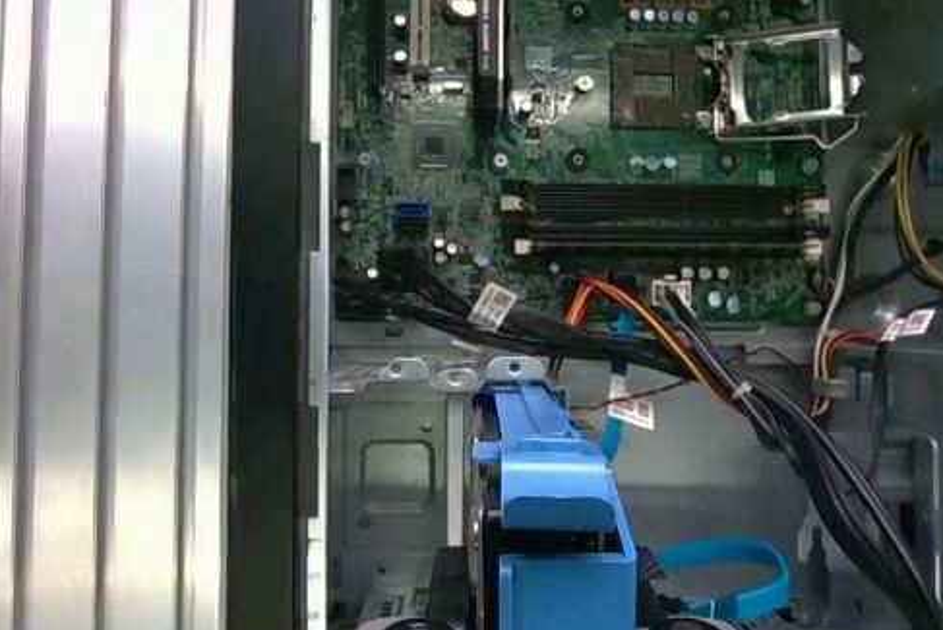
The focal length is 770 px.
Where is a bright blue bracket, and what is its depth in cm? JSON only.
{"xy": [568, 601], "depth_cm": 11.6}
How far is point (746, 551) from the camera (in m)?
0.256
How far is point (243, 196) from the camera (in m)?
0.215
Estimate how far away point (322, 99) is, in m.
0.225
